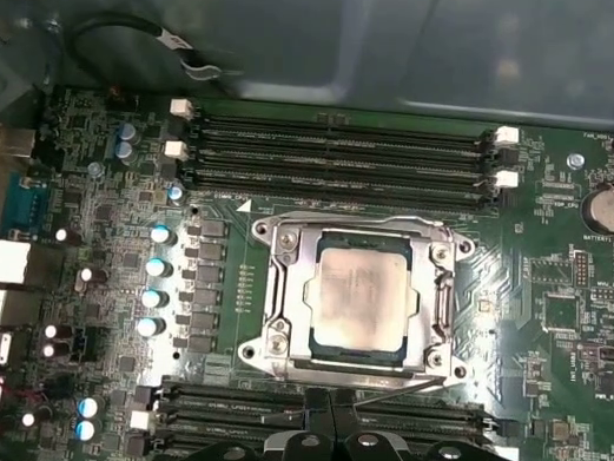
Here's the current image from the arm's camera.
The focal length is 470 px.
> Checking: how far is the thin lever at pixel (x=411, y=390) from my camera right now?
Around 204 millimetres.
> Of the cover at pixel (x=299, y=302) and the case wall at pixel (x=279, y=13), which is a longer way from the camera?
The cover.
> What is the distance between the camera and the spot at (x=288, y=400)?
Around 200 millimetres.
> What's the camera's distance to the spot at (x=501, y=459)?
Around 100 millimetres.
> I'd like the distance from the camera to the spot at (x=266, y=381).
Around 206 millimetres.
